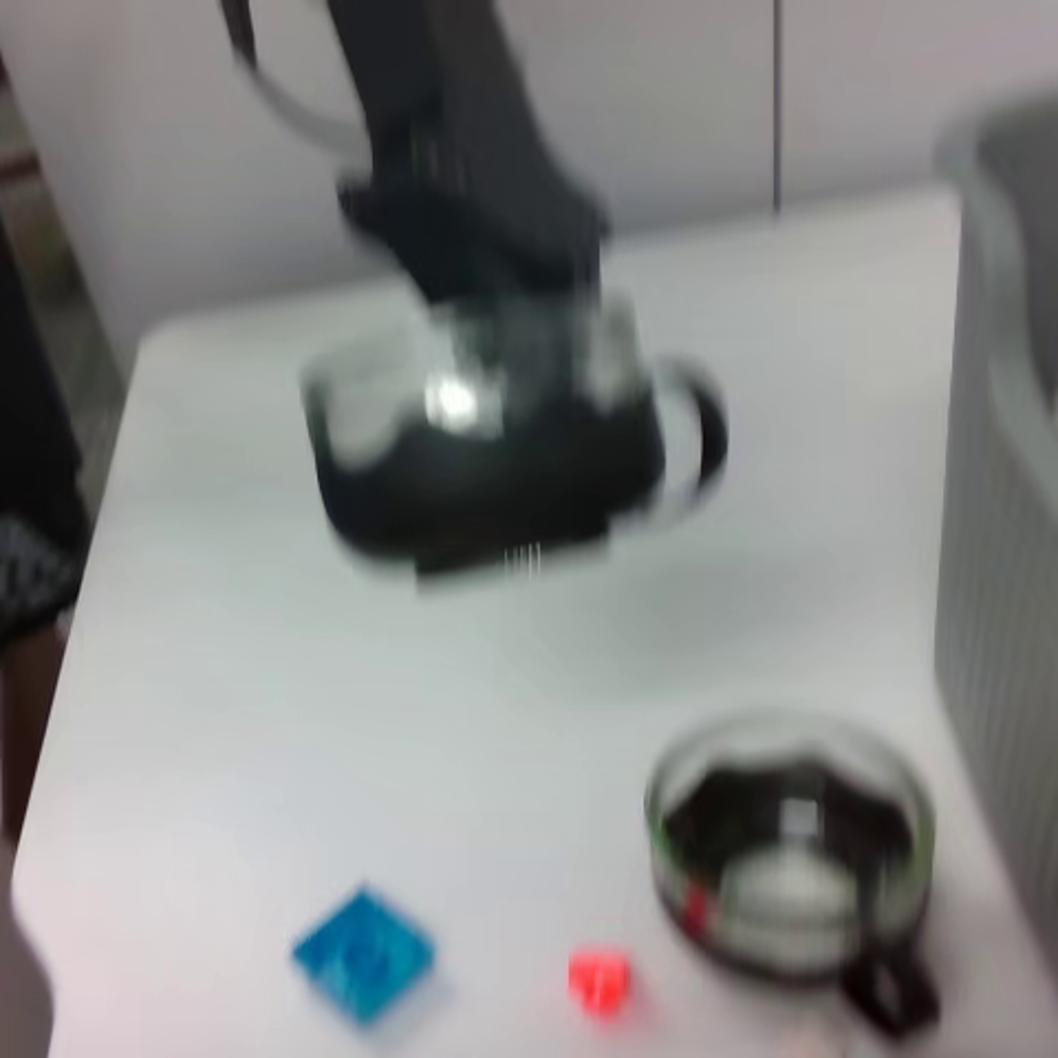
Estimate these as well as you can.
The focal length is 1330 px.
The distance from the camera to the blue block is 40.3 cm.
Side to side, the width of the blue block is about 3.2 cm.
